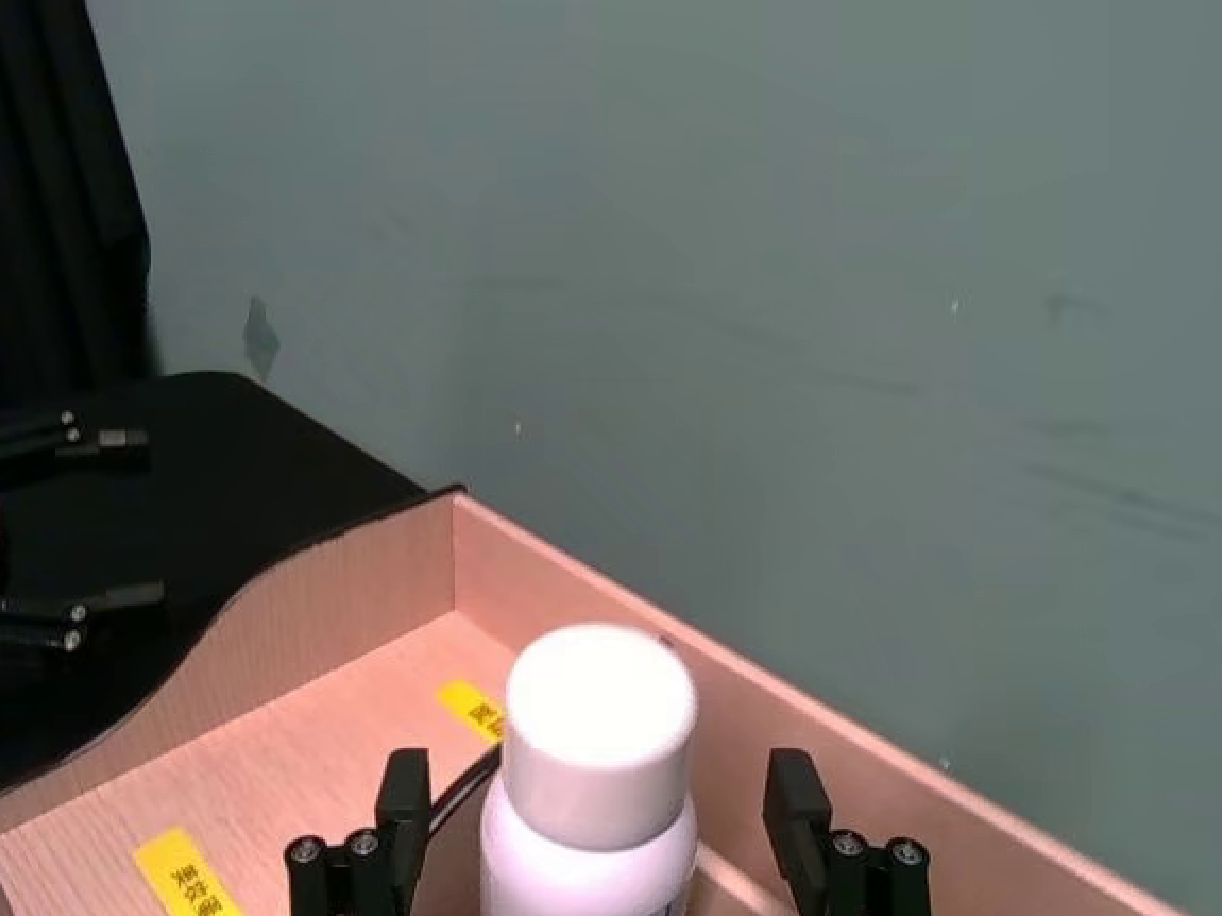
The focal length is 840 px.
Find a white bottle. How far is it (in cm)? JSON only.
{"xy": [587, 819], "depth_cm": 14.3}
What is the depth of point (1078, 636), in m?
0.313
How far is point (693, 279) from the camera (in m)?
0.386
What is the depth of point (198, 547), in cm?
52.6
